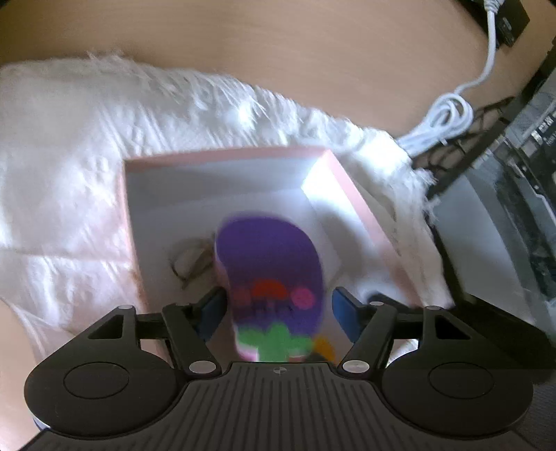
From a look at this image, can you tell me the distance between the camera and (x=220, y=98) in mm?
219

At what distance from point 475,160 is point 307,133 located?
0.733ft

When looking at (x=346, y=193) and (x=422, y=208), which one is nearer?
(x=346, y=193)

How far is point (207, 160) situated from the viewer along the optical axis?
0.623ft

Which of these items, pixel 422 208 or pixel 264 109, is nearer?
pixel 264 109

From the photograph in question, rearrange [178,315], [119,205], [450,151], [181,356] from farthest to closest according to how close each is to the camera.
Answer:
1. [450,151]
2. [119,205]
3. [178,315]
4. [181,356]

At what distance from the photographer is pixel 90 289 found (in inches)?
5.95

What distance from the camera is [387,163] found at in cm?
31.7

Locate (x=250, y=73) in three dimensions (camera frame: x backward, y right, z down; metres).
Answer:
(-0.223, -0.030, -0.154)

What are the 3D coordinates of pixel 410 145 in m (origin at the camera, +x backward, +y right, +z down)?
(-0.306, 0.173, -0.112)

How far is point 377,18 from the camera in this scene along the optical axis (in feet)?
0.60

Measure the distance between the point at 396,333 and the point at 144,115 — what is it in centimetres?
21.6

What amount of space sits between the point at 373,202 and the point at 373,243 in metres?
0.11

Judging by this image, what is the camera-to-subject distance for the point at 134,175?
0.16 meters

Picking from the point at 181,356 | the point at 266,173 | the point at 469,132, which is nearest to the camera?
the point at 181,356

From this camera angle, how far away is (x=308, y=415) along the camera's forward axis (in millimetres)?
45

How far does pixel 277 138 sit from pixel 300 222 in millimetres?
93

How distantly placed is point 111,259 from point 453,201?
396mm

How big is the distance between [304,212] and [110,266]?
0.20m

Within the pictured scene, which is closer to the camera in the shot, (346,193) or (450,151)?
(346,193)

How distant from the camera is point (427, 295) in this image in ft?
0.88

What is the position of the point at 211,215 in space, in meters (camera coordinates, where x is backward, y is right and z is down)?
(-0.229, -0.062, -0.013)

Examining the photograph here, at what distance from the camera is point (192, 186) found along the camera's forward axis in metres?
0.20
